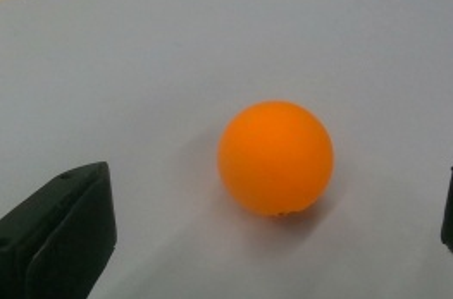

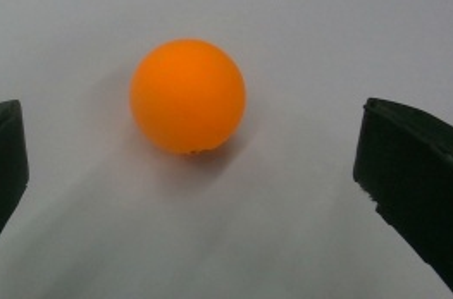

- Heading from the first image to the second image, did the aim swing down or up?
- Down
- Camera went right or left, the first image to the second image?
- Right
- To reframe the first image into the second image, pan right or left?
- Right
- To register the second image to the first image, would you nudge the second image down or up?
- Down
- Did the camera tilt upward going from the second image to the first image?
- Yes
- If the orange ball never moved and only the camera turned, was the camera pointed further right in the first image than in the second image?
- No
